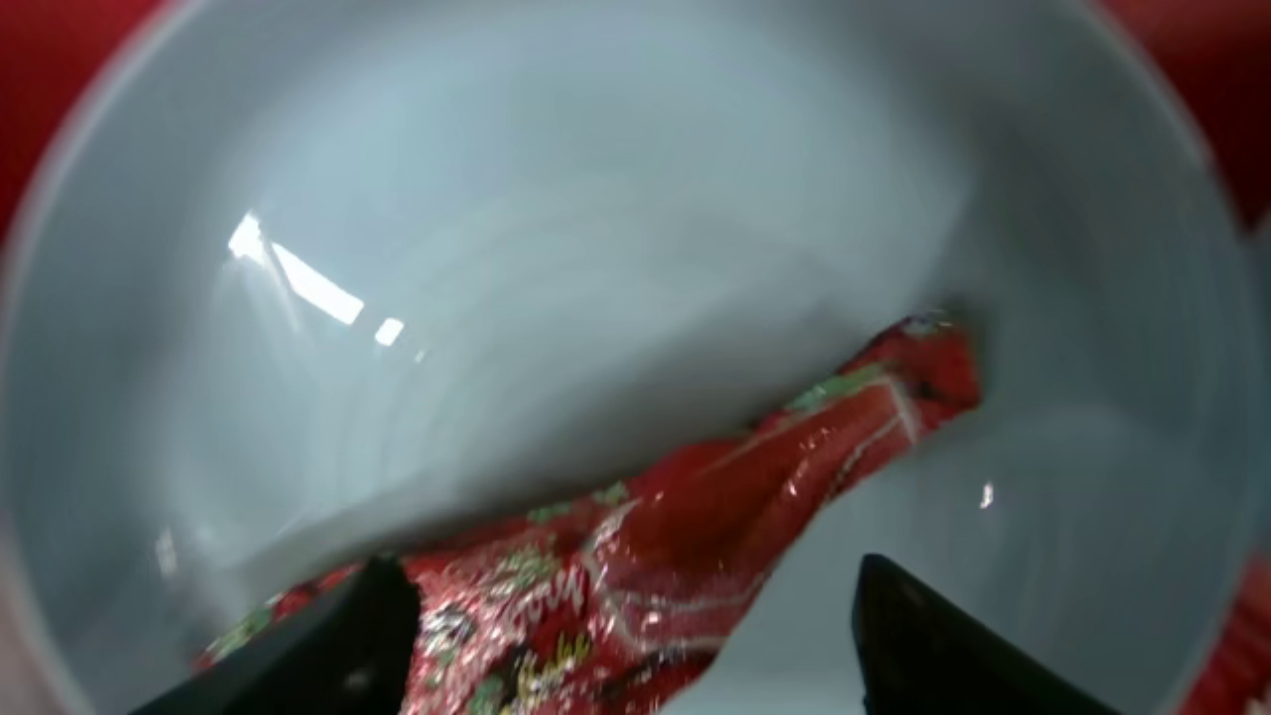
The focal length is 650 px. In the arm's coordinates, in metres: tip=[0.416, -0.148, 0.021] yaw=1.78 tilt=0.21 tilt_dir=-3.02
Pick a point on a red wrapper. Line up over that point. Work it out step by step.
Red wrapper: at (588, 596)
Going straight down, the gripper lands at: (630, 556)
Error right in the picture ≈ -0.007 m
Error up in the picture ≈ -0.007 m
Picture right, in the arm's axes = (cos(yaw), sin(yaw)) = (cos(1.78), sin(1.78)) = (-0.208, 0.978)
Picture up, in the arm's axes = (-sin(yaw), cos(yaw)) = (-0.978, -0.208)
Move = error right × picture right + error up × picture up = -0.007 × (-0.208, 0.978) + (-0.007) × (-0.978, -0.208) = (0.008, -0.005) m
Goal = tip + move = (0.416, -0.148) + (0.008, -0.005) = (0.424, -0.153) m
Distance to move = √(0.008² + (-0.005)²) = 0.009 m
Lined up already (within 0.02 m)? 0.009 < 0.02, so yes
